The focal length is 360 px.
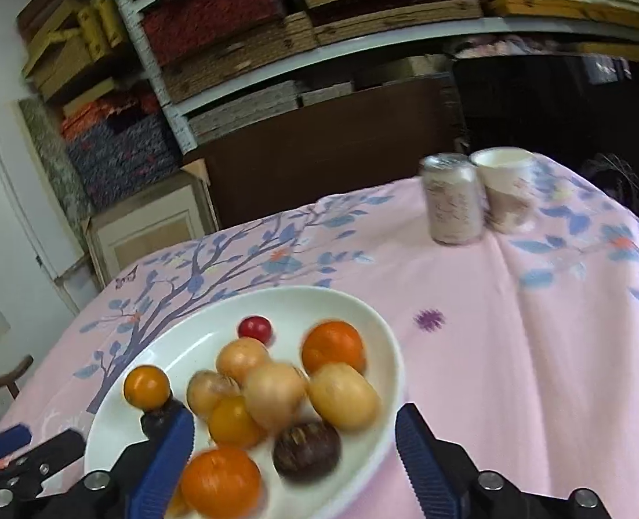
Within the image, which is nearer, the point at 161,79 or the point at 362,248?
the point at 362,248

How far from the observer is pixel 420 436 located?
0.091 metres

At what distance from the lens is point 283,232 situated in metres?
0.541

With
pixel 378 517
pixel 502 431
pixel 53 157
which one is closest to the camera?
pixel 378 517

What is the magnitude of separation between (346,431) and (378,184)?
100.7 cm

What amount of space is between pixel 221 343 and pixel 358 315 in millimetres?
142

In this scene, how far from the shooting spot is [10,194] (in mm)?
1006

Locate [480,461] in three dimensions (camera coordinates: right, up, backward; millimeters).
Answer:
(96, -111, -166)

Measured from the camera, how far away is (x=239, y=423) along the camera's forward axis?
0.202 m

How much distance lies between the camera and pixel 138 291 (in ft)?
1.784

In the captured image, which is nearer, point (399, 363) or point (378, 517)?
point (378, 517)

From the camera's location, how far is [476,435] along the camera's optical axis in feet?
0.599

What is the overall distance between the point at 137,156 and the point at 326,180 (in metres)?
0.792

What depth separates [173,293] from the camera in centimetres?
48.1

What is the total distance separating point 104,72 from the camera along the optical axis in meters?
1.208

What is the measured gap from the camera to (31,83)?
1086mm

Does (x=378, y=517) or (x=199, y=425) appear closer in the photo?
(x=378, y=517)

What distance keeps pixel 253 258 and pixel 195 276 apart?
3.76 inches

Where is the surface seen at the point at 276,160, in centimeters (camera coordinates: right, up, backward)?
(-13.7, 33.0, -114.4)

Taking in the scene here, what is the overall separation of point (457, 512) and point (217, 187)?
4.076 feet

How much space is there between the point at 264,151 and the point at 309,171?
0.543 ft

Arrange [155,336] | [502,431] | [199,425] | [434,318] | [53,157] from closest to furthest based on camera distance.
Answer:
[502,431]
[199,425]
[434,318]
[155,336]
[53,157]

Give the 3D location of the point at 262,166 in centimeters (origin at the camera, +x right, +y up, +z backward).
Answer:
(-18.3, 31.3, -115.7)
